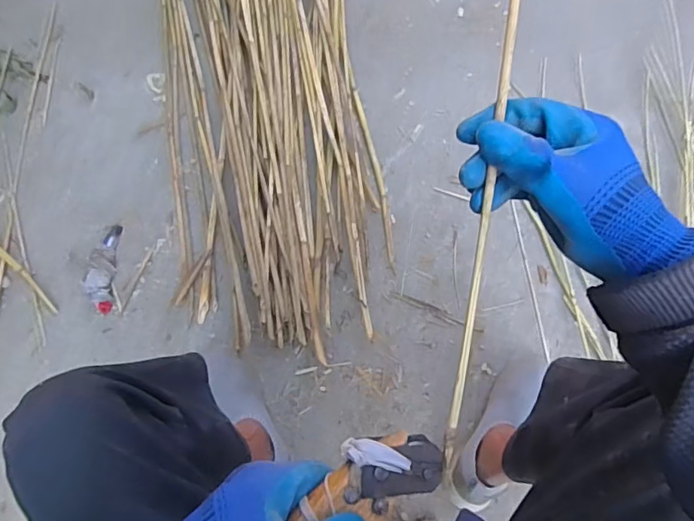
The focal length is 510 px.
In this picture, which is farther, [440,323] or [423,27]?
[423,27]

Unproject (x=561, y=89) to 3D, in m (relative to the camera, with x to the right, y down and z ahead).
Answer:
(0.435, -0.347, 1.032)

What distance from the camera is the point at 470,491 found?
749 millimetres

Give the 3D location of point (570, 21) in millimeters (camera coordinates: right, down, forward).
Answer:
(475, -507, 1076)

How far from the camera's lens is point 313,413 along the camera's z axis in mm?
863

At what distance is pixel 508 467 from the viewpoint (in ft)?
2.27

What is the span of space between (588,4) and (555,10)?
0.07 meters

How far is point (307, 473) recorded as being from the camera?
319 mm

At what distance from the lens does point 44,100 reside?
1020 mm

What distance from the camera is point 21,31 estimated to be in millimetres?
1059

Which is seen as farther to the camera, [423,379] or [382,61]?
[382,61]

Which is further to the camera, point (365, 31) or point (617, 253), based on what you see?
point (365, 31)

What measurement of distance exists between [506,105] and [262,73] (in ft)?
2.45

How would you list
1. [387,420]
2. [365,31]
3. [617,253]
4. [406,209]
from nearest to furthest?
[617,253]
[387,420]
[406,209]
[365,31]

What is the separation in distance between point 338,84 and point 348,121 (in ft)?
0.28

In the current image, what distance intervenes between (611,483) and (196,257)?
2.359ft

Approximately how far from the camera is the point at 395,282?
0.93 meters

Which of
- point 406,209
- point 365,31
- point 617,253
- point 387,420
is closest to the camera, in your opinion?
point 617,253

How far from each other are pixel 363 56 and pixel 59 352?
0.81m

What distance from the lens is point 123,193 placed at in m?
0.96

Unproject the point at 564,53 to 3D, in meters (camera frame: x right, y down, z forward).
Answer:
(0.451, -0.431, 1.054)

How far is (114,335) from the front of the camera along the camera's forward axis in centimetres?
88.7

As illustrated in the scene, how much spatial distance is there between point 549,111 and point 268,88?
74.3 cm
